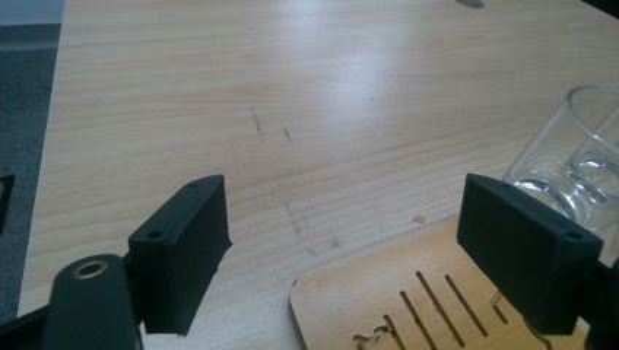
farther from viewpoint pixel (355, 95) vs pixel (481, 191) = pixel (355, 95)
pixel (533, 219) distance from viewpoint = 7.1 cm
pixel (510, 255)/pixel (330, 153) farther from lens = pixel (330, 153)
depth separation pixel (259, 191) to pixel (262, 22) = 15.2 cm
line length pixel (259, 191) to pixel (533, 219) = 16.9 cm
